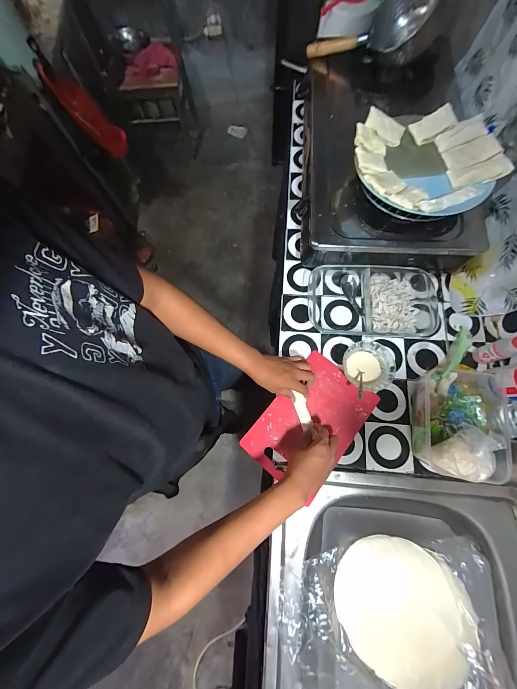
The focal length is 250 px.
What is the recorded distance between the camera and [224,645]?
112.8cm

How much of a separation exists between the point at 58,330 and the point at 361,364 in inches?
21.91

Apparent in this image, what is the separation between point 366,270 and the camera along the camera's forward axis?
0.634m

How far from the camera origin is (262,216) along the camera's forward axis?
1693mm

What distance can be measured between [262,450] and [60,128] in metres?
1.521

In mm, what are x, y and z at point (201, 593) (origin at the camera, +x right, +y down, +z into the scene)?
(-74, 322, 328)

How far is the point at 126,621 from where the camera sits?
26.6 cm

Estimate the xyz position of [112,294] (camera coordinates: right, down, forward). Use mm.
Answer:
(-166, -57, 289)

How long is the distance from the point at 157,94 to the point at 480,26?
1480 mm

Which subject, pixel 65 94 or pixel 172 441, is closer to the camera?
pixel 172 441

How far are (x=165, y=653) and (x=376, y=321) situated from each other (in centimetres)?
168.3

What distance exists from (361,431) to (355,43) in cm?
101.4

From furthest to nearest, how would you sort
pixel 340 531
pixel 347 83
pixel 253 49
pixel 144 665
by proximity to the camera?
pixel 253 49
pixel 144 665
pixel 347 83
pixel 340 531

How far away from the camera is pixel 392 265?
24.35 inches

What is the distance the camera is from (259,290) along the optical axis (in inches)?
59.05

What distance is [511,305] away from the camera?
1.897 feet

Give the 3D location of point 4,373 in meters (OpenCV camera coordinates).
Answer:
(-0.171, 0.019, 0.170)

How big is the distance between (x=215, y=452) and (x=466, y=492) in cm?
110.1

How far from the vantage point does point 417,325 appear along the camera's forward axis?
0.614m

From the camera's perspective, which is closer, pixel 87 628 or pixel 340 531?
pixel 87 628

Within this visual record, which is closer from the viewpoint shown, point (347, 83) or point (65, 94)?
point (347, 83)

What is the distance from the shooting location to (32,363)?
0.187 meters

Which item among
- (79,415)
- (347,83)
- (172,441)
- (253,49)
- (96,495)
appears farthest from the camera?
(253,49)
